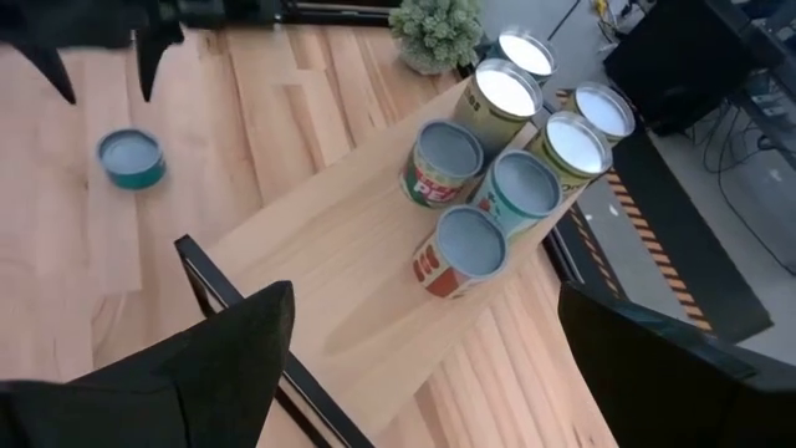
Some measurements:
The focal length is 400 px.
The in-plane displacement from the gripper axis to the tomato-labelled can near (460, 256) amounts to 0.04 m right and 0.08 m down.
